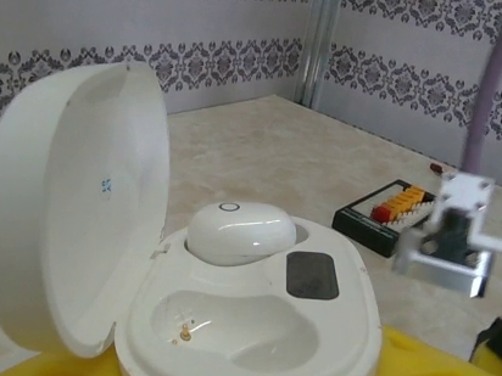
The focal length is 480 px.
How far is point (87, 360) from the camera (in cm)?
7.1
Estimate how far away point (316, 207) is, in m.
0.524
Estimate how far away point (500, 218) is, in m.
0.569
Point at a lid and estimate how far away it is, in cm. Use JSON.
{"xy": [74, 184], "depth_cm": 7.5}
